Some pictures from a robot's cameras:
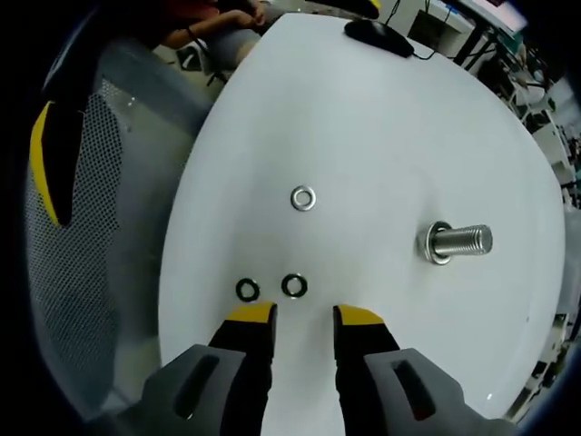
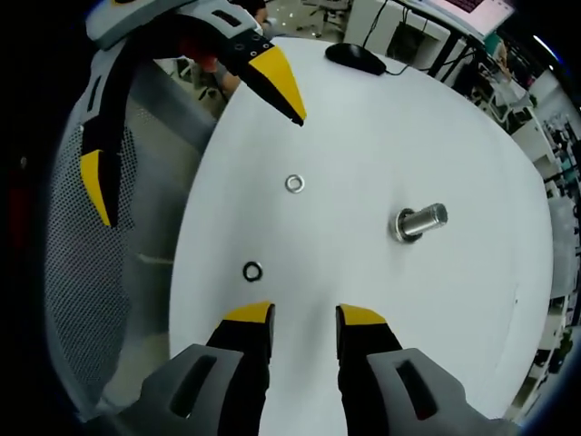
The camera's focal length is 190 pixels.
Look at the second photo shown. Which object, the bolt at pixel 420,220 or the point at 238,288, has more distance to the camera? the point at 238,288
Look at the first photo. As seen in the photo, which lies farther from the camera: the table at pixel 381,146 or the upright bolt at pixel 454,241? the table
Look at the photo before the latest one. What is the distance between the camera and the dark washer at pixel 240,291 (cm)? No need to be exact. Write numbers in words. fourteen centimetres
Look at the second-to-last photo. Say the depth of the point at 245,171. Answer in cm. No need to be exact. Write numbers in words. fifteen centimetres
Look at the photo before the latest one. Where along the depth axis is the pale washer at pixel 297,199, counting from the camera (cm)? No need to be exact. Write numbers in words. fifteen centimetres
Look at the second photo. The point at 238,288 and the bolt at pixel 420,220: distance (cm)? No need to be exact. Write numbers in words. seventeen centimetres
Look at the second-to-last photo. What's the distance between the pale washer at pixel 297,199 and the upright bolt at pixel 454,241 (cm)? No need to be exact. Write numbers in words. twelve centimetres
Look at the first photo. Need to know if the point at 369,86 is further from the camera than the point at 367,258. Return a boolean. true
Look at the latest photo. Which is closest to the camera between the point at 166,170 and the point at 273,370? the point at 273,370
